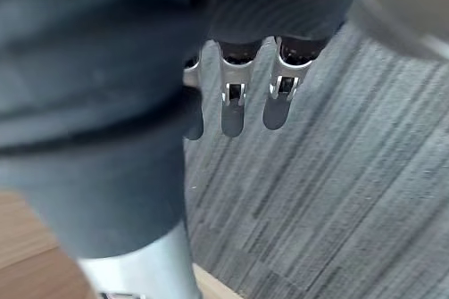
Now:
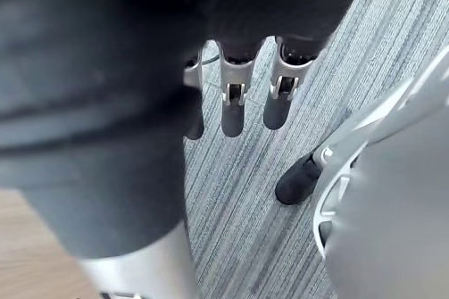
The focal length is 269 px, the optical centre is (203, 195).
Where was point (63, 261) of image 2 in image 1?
hidden
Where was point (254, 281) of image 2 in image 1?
[256, 207]
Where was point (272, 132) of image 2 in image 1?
hidden
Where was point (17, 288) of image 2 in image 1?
hidden
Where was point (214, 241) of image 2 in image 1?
[221, 170]
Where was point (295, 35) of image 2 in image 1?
on the gripper
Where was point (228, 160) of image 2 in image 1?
hidden
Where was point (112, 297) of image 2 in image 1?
on the gripper
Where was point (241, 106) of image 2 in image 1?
on the gripper
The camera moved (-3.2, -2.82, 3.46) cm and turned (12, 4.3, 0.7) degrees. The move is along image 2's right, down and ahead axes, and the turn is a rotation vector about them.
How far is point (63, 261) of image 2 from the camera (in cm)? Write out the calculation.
In image 1: hidden, so can't triangulate
Depth: about 51.1 cm
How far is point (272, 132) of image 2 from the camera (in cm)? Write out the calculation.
In image 1: hidden, so can't triangulate
Depth: about 56.8 cm
